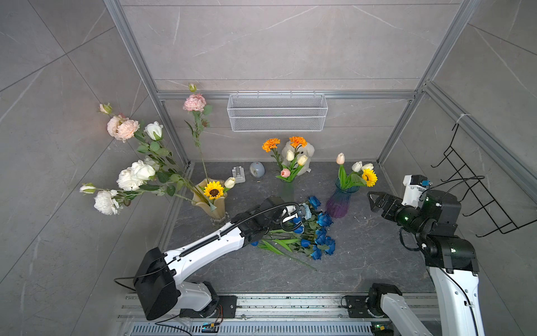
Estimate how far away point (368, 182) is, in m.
0.770
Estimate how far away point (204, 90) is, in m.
0.926
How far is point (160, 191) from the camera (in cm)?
65.1
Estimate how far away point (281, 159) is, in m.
0.875
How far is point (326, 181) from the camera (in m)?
1.143
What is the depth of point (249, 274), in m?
0.831
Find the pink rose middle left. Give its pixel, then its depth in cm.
(194, 102), 74.8 cm
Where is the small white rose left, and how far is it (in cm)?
(104, 201), 52.6 cm
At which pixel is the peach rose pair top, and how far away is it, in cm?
(121, 127), 62.5 cm
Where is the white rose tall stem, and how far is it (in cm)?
(154, 129), 70.2 cm
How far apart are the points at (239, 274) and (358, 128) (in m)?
0.930
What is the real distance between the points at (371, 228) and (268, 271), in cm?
51.9
